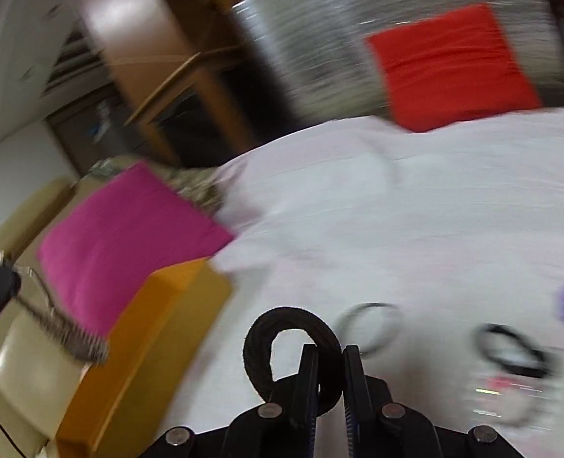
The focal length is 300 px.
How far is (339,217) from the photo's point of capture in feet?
1.411

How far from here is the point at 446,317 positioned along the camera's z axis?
0.661 feet

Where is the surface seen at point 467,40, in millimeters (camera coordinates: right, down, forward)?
(463, -543, 579)

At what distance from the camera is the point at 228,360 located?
0.980ft

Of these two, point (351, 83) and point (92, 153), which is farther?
point (92, 153)

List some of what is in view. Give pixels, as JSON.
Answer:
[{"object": "box", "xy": [137, 360]}, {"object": "silver bangle", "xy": [369, 328]}, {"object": "black fabric ring", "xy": [283, 350]}, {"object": "band", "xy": [64, 331]}, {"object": "clear bead bracelet", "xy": [510, 394]}, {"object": "black hair tie", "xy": [510, 353]}]

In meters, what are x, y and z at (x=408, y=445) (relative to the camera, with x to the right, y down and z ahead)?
(0.030, 0.053, 0.054)

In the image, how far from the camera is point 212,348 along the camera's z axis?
33.1 centimetres

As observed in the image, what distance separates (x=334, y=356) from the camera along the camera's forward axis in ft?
0.367

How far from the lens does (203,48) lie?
871 millimetres

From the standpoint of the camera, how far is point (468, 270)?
0.725ft

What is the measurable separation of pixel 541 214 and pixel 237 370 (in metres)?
0.353

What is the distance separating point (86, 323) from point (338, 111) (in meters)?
0.990

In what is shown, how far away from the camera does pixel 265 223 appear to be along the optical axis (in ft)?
1.982

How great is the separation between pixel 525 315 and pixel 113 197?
742 mm

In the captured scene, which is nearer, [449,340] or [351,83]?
[449,340]

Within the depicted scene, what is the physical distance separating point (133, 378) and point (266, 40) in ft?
3.466

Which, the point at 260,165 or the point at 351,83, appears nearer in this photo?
the point at 260,165
